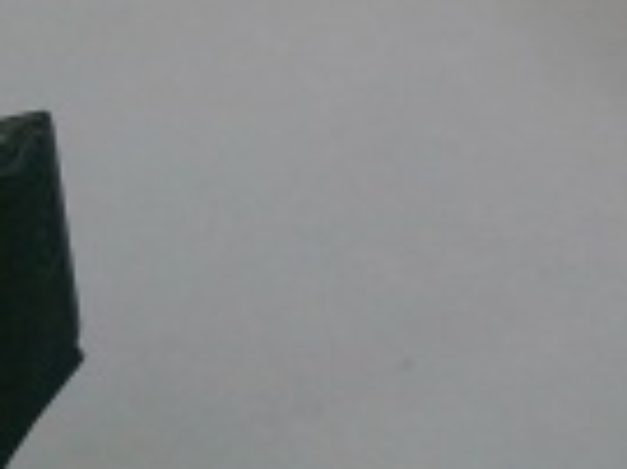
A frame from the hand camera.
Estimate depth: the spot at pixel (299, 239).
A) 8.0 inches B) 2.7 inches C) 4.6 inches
A)
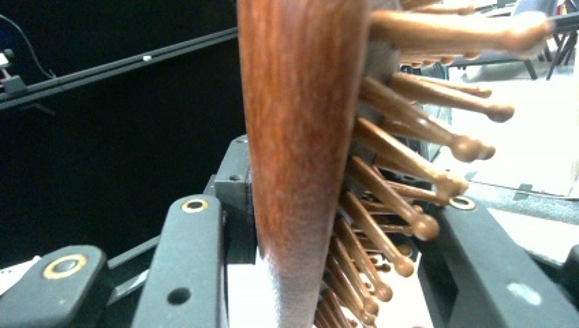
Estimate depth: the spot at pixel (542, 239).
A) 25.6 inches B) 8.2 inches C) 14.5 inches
C)
